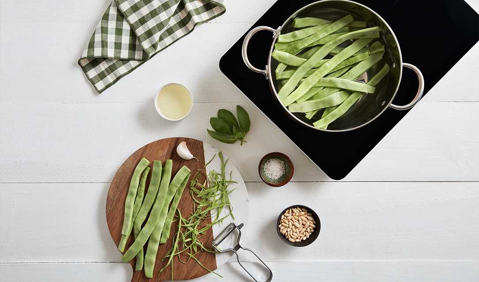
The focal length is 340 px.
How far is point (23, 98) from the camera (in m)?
0.648
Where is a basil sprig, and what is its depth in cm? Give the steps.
Pixel: (230, 125)
Endpoints: (208, 133), (249, 119)
Apparent size = √((249 - 208)² + (133 - 119)²) = 43 px
True size ≈ 7.5 cm
Depth = focal length × true size / apparent size = 340 × 7.5 / 43 = 59.3 cm
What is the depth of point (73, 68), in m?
0.643
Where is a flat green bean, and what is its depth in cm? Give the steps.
Pixel: (161, 221)
Endpoints: (145, 274), (183, 166)
Apparent size = √((183 - 145)² + (274 - 166)²) = 114 px
True size ≈ 20.1 cm
Depth = focal length × true size / apparent size = 340 × 20.1 / 114 = 59.9 cm
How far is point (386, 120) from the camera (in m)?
0.543
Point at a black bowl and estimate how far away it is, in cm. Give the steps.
Pixel: (312, 234)
Endpoints: (276, 229), (320, 227)
Apparent size = √((320 - 276)² + (229 - 227)²) = 44 px
True size ≈ 7.7 cm
Depth = focal length × true size / apparent size = 340 × 7.7 / 44 = 59.5 cm
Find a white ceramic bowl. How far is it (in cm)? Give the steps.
Pixel: (174, 102)
Endpoints: (158, 113), (190, 90)
Apparent size = √((190 - 158)² + (113 - 90)²) = 39 px
True size ≈ 6.9 cm
Depth = focal length × true size / apparent size = 340 × 6.9 / 39 = 60.2 cm
